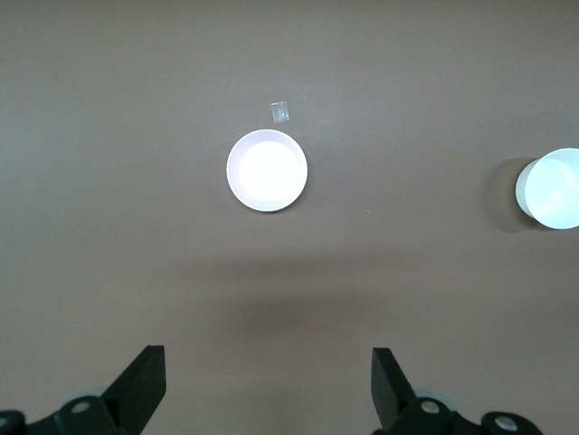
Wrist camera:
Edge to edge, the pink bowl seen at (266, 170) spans 12 centimeters.
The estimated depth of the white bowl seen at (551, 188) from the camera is 54 centimeters.
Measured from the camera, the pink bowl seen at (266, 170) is 55 centimeters away.
